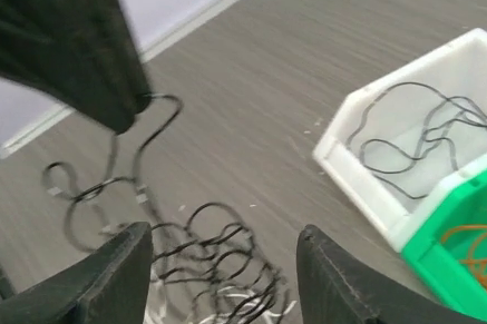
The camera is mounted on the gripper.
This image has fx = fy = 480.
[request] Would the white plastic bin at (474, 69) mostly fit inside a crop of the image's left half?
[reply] no
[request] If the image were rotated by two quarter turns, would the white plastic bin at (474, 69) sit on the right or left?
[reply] left
